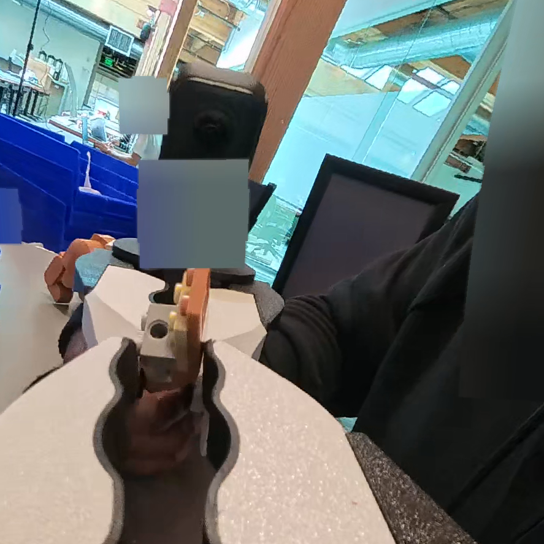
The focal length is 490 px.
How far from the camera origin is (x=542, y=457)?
0.823ft

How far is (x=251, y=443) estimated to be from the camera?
87 millimetres

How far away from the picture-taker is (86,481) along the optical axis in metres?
0.072

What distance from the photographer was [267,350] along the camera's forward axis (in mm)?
378

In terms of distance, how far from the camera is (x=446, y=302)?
14.54 inches

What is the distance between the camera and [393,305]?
0.416m
